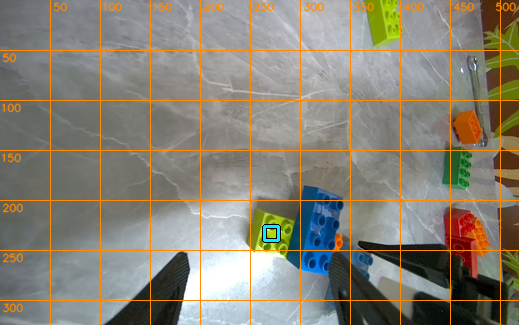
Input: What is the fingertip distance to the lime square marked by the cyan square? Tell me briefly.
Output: Roughly 2.5 inches.
